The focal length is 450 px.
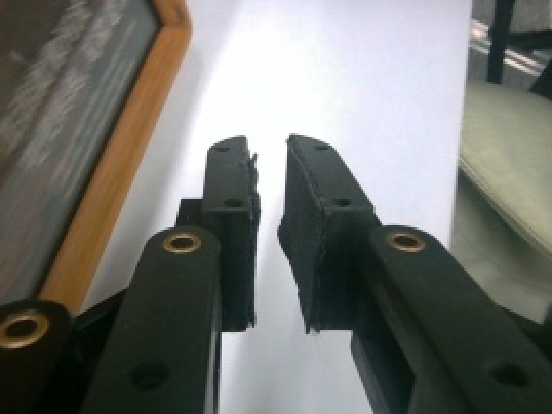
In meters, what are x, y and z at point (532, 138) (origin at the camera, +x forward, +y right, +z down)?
(0.229, 0.126, -0.034)

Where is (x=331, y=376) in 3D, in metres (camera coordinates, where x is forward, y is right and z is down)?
(0.138, 0.016, 0.051)

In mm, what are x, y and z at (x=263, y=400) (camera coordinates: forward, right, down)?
(130, -4, 56)

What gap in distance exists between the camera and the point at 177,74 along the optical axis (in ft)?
0.53

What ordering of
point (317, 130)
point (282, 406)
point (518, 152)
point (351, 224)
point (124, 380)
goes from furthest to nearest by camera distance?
1. point (518, 152)
2. point (317, 130)
3. point (282, 406)
4. point (351, 224)
5. point (124, 380)

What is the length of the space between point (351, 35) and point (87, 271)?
14.5 centimetres

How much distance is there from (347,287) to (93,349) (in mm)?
47

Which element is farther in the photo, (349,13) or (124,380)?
(349,13)

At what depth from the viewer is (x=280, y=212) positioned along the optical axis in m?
0.15

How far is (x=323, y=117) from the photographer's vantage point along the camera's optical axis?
17.3 centimetres

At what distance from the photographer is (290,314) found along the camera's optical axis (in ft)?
0.46

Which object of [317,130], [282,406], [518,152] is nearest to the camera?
[282,406]

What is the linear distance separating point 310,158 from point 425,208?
0.281 feet

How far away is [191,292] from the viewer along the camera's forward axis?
6.2 cm

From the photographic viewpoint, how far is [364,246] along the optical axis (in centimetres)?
8.1

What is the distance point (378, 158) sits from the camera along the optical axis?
0.17 metres

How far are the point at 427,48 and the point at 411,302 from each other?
171mm

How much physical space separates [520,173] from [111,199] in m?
0.18

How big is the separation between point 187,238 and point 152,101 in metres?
0.09

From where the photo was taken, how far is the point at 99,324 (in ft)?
0.22

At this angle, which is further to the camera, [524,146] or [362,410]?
[524,146]

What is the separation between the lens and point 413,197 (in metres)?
0.17

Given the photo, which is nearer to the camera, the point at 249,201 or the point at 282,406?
the point at 249,201
